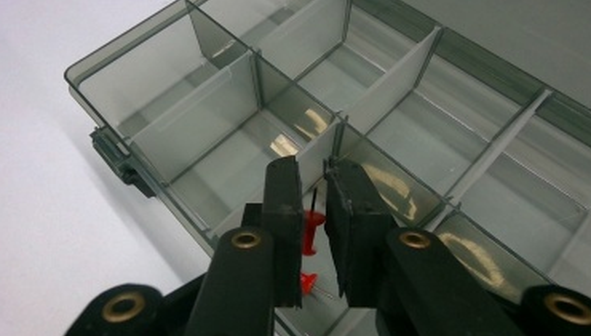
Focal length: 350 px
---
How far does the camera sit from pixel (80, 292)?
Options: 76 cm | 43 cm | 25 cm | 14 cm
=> 14 cm
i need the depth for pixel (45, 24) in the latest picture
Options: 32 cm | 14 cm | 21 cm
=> 21 cm
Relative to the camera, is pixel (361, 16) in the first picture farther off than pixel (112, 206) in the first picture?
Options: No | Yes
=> Yes
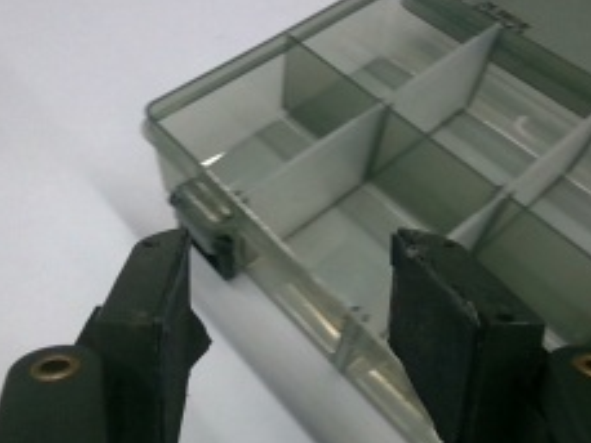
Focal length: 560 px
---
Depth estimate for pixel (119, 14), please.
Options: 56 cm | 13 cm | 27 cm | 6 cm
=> 27 cm
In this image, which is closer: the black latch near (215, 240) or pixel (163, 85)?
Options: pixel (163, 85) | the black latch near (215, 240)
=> the black latch near (215, 240)
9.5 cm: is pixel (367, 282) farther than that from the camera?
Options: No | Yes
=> Yes
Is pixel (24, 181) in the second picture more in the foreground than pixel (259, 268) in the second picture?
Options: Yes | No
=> No
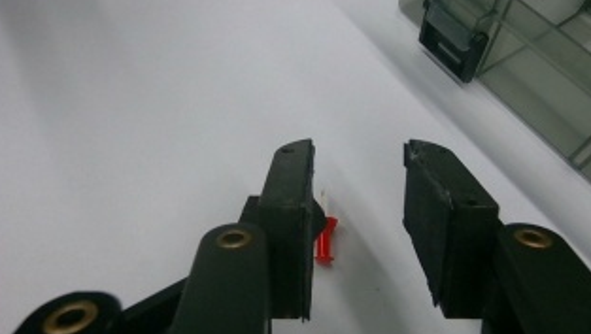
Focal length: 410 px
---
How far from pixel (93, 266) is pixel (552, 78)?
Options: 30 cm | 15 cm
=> 15 cm
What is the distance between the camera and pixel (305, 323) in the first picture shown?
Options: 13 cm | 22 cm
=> 13 cm
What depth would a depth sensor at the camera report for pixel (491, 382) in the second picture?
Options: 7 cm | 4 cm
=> 7 cm
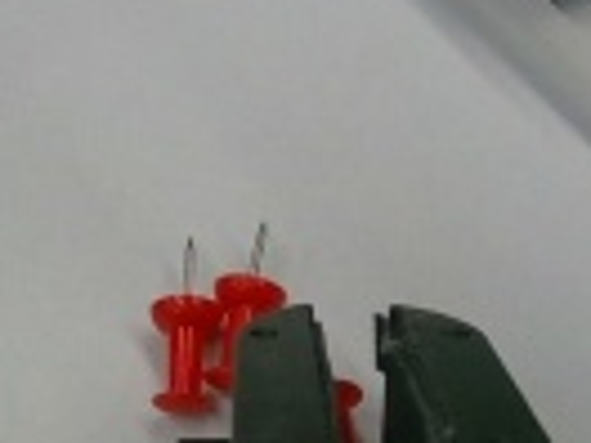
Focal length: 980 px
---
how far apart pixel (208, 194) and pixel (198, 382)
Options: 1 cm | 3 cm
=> 3 cm
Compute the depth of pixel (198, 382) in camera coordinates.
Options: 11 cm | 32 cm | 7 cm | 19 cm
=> 11 cm
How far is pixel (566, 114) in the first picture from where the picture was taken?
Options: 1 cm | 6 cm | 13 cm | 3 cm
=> 13 cm
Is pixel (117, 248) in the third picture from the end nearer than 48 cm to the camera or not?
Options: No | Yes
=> Yes
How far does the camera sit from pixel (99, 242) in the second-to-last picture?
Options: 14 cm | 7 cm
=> 14 cm
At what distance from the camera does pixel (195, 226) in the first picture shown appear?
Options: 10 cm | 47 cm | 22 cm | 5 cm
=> 10 cm
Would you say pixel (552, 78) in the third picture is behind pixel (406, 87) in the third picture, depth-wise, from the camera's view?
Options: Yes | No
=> No
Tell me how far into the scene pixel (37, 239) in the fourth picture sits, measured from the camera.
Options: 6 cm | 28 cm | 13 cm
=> 13 cm
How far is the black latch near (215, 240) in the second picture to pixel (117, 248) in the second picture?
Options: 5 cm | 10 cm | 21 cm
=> 5 cm
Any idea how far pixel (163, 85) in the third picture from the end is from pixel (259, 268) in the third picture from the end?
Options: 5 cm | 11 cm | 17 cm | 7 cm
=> 11 cm
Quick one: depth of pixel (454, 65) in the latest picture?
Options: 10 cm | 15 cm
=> 15 cm
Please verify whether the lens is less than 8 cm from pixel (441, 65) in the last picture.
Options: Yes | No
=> No
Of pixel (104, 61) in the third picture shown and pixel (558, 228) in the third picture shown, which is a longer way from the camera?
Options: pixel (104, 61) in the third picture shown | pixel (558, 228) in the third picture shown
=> pixel (104, 61) in the third picture shown
